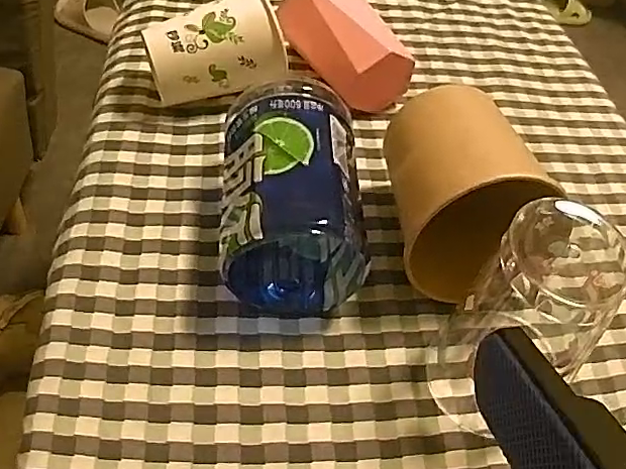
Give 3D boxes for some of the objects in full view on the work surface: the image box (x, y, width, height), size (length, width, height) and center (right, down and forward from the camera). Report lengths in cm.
blue plastic bottle: [220, 79, 150, 238], [9.4, 6.3, 6.5], [-1.2, -1.5, 30.1] cm

